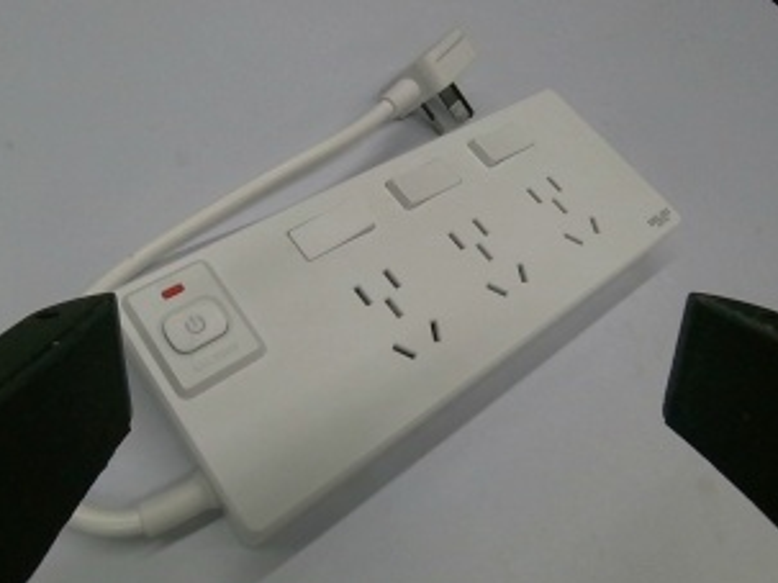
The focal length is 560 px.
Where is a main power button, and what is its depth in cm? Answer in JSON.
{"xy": [193, 327], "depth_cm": 16.8}
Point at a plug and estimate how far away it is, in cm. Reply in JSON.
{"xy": [424, 91], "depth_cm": 23.8}
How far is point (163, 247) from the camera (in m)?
0.196
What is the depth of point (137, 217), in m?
0.212
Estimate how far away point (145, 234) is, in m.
0.209
